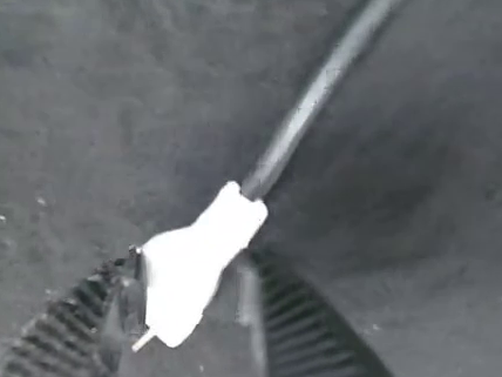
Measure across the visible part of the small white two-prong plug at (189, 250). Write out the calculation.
Physical size ≈ 3.9 cm
Edges: (144, 321), (234, 182)
Size in pixels = √((234 - 144)² + (321 - 182)²) = 166 px
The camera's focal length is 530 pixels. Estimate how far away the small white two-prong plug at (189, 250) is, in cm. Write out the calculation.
Depth = focal length × physical size / size in pixels = 530 × 3.9 / 166 = 12.5 cm
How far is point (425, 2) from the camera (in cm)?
9.0
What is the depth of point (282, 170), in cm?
11.0
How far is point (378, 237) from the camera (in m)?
0.118
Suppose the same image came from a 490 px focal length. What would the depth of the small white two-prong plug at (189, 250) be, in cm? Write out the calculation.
Depth = focal length × physical size / size in pixels = 490 × 3.9 / 166 = 11.5 cm
